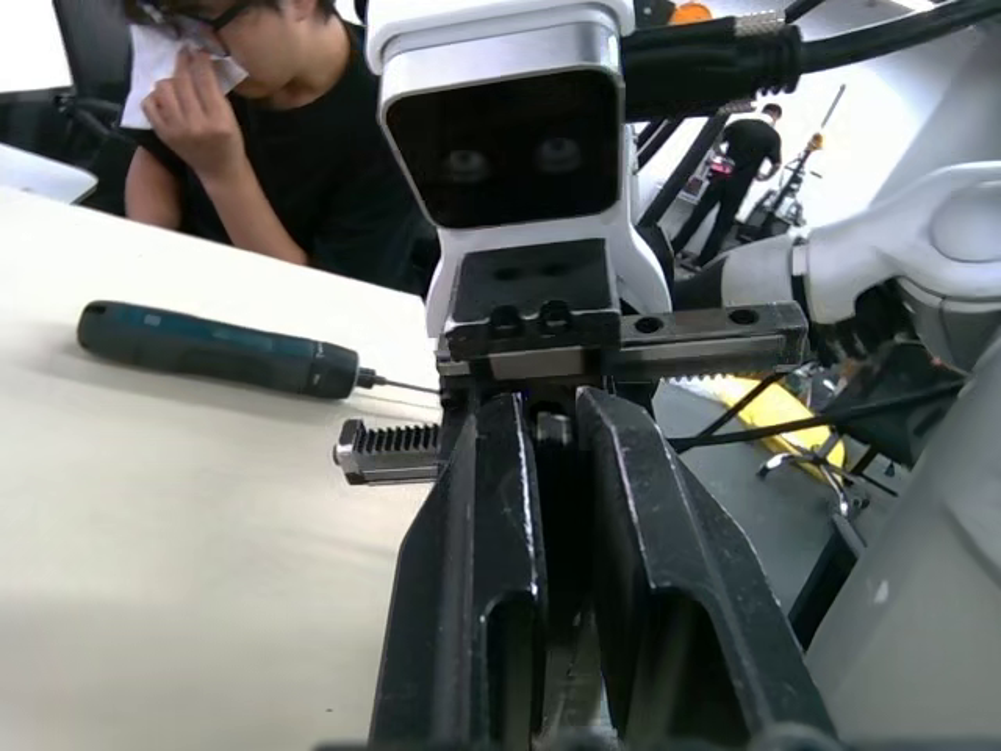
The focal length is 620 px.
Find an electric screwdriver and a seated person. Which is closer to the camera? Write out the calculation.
Electric screwdriver: pixel (202, 349), depth ≈ 39.0 cm
Seated person: pixel (282, 140), depth ≈ 85.3 cm
Compare the depths: 39.0 < 85.3
Closer to the camera: electric screwdriver
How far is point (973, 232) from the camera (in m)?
0.24
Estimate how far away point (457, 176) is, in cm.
11.6
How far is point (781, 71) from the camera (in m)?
0.12
